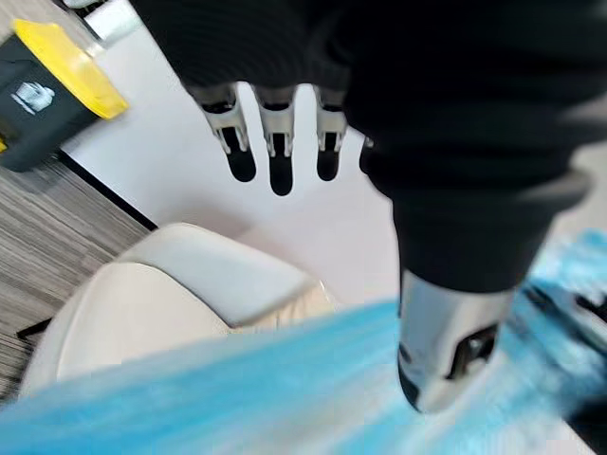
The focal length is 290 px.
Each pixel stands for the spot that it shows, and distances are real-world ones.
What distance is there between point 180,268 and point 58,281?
0.524 meters

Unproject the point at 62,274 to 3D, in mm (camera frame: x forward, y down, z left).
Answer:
(968, 128, 844)

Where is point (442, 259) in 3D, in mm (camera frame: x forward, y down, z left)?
(56, 4, -26)

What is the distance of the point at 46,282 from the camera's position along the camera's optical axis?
0.900 meters

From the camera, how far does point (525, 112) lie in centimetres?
4.0

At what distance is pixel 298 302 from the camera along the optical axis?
3.001 ft

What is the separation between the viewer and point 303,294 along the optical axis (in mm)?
954

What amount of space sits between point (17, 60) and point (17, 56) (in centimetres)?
1.1

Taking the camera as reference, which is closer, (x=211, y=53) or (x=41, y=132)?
(x=211, y=53)

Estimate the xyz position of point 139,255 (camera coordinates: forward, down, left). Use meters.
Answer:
(0.724, 0.048, 0.433)

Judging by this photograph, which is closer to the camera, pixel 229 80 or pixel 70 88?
pixel 229 80

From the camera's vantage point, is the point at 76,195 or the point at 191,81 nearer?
the point at 191,81

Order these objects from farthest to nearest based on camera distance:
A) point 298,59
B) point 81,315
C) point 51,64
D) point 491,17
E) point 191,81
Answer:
point 51,64 > point 81,315 > point 191,81 > point 298,59 > point 491,17

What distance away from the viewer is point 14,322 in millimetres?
749

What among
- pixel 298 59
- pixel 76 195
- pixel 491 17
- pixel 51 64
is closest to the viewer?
pixel 491 17

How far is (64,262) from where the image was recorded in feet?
3.288

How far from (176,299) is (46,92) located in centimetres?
77.7

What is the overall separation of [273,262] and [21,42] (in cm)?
95.8

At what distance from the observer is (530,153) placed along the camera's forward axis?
0.144 feet

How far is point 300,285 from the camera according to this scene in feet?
3.204

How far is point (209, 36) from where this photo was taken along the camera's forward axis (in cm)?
6.5
